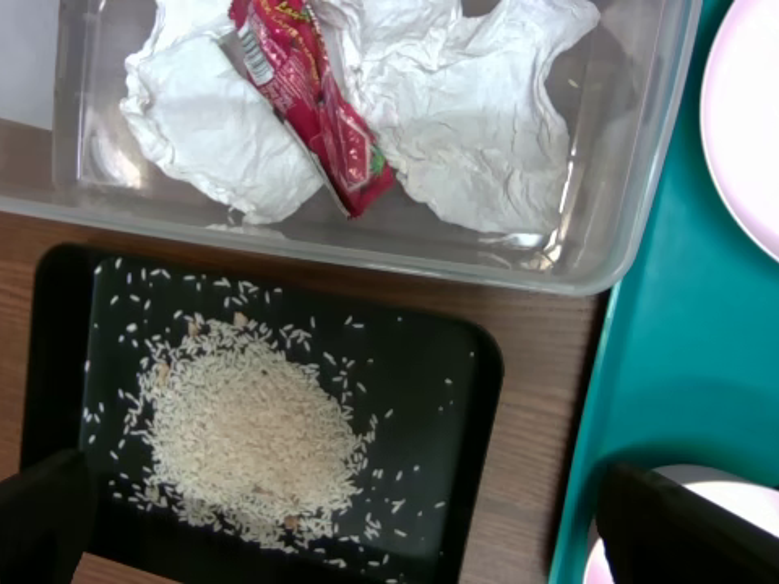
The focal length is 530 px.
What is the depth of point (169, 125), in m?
0.301
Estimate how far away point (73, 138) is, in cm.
32.8
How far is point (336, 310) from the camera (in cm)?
31.0
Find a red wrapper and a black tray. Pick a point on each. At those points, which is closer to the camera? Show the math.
Red wrapper: at (284, 47), depth: about 26.9 cm
Black tray: at (424, 349), depth: about 30.3 cm
Comparison: 26.9 < 30.3
Answer: red wrapper
